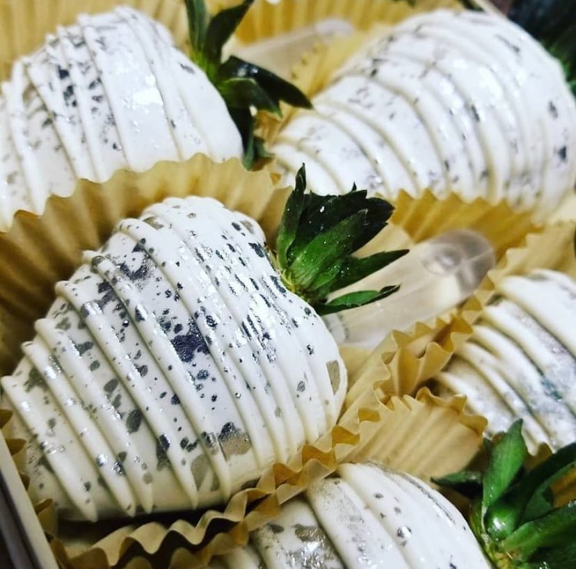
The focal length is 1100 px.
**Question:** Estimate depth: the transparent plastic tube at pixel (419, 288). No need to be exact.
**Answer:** Roughly 20 centimeters

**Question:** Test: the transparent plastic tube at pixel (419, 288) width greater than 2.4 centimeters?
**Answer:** No

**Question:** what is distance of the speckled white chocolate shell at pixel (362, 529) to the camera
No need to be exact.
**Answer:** Roughly 16 centimeters

